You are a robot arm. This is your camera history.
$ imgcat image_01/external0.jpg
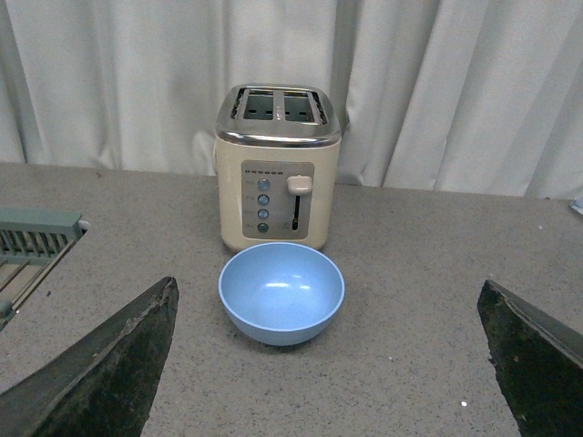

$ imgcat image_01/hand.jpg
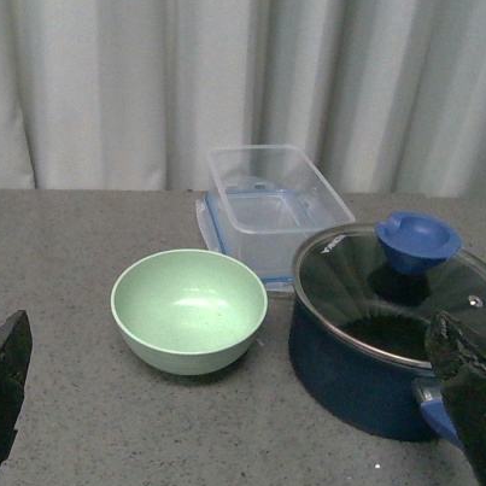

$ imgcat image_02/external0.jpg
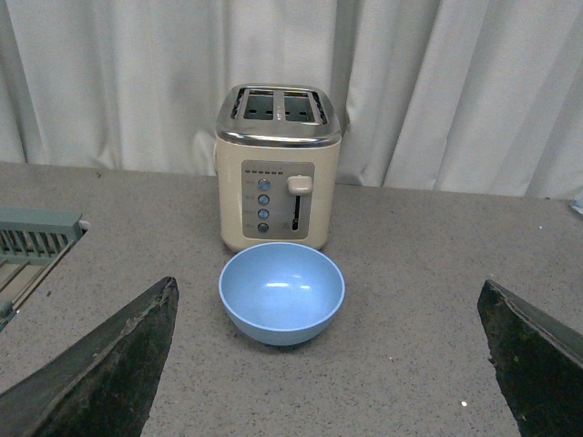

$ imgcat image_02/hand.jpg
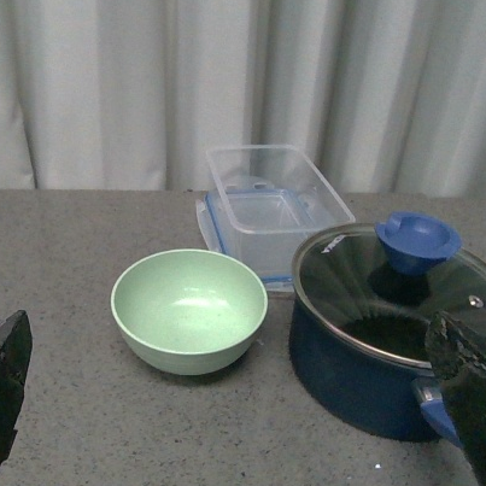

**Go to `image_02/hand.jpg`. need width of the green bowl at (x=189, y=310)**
13.5 cm, roughly.

